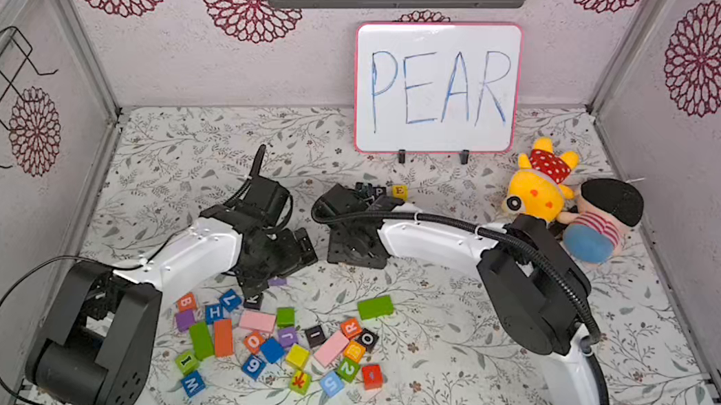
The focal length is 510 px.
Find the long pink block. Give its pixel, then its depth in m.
(334, 345), 0.878 m
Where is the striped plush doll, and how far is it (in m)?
(607, 207), 0.953 m
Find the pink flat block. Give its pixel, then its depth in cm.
(261, 320), 91.1 cm
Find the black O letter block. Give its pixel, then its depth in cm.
(367, 337), 87.3 cm
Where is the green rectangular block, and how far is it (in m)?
(378, 307), 0.920 m
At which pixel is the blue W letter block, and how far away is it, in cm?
(192, 384), 82.3 cm
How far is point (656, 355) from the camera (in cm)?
87.4
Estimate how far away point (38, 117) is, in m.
0.99
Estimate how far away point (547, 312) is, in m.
0.54
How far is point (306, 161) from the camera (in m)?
1.13
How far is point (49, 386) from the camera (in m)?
0.47
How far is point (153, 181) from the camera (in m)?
1.10
